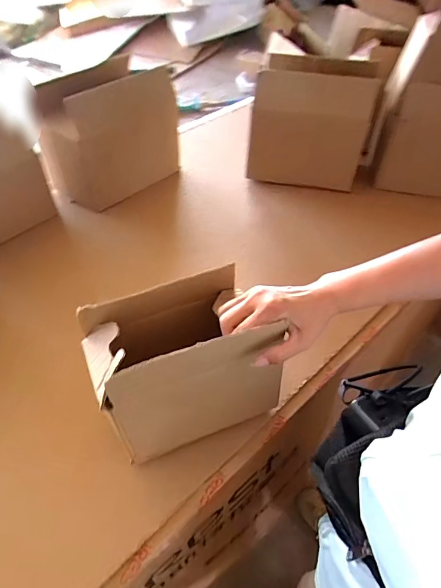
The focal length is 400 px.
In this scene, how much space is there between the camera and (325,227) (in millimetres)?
905

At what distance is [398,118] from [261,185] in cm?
29.0

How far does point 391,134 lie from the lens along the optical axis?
80.0 cm

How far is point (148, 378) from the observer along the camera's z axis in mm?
379

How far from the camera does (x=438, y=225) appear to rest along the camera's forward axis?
3.142ft

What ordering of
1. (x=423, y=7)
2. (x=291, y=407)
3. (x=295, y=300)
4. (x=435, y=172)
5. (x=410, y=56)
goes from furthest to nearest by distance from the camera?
(x=435, y=172)
(x=423, y=7)
(x=410, y=56)
(x=291, y=407)
(x=295, y=300)

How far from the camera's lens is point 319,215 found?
2.903 ft

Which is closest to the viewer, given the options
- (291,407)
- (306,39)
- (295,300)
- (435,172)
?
(295,300)

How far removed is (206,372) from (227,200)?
1.673 feet

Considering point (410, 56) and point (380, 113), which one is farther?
point (380, 113)

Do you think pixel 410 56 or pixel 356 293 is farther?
pixel 410 56

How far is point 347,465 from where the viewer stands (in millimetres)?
389

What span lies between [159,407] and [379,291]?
0.881 feet

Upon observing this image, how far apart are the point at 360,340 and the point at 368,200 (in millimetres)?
410

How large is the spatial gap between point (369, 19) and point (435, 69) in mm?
464

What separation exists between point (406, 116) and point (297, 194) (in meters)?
0.249

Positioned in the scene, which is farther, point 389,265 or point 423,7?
point 423,7

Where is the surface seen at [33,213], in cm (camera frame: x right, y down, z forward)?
(-35.8, -15.3, 76.1)

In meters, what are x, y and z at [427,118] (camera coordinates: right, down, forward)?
(0.408, -0.345, 0.786)

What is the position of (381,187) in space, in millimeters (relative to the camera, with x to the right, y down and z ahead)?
(357, -235, 884)

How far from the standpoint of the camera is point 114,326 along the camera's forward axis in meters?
0.429

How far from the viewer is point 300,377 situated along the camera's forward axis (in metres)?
0.578

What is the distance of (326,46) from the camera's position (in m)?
1.033
